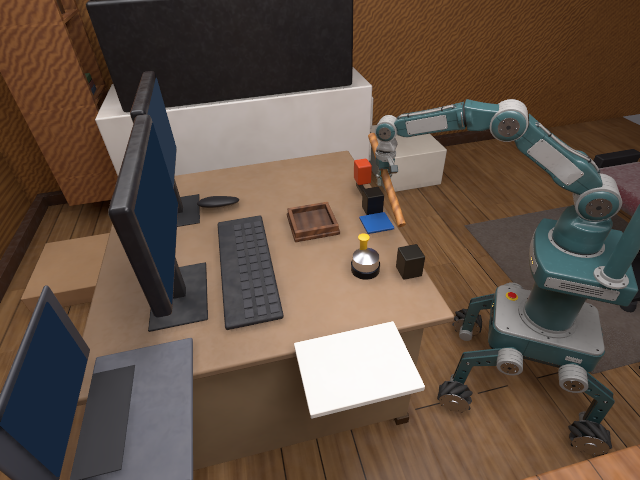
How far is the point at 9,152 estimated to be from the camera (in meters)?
2.91

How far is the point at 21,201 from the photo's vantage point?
3.05 metres

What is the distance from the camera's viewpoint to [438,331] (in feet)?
6.92

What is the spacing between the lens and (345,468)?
161.3 cm

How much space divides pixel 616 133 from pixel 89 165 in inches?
173.83

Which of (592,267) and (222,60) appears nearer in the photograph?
(592,267)

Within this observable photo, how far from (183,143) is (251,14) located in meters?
0.82

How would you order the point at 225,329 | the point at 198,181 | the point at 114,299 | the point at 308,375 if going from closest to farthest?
1. the point at 308,375
2. the point at 225,329
3. the point at 114,299
4. the point at 198,181

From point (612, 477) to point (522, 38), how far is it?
3.37 meters

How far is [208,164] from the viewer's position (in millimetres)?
2574

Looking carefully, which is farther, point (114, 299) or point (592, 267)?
point (114, 299)

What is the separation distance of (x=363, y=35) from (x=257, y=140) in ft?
3.97

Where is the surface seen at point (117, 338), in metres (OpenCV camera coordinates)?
(-0.610, 0.297, 1.227)

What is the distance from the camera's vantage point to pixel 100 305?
133.4 cm

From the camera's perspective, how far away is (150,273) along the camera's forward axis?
0.95 meters

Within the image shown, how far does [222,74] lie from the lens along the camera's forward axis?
89.99 inches

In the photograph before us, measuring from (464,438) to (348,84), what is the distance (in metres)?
1.99

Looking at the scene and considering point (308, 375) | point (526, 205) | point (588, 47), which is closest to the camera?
point (308, 375)

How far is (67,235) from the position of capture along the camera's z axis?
2864 millimetres

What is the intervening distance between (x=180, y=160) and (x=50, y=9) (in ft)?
3.22

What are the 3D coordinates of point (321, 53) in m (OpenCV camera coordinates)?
(0.009, -1.071, 2.341)

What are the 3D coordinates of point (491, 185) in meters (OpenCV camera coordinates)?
(1.329, -0.422, 3.159)

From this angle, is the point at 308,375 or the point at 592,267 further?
the point at 592,267
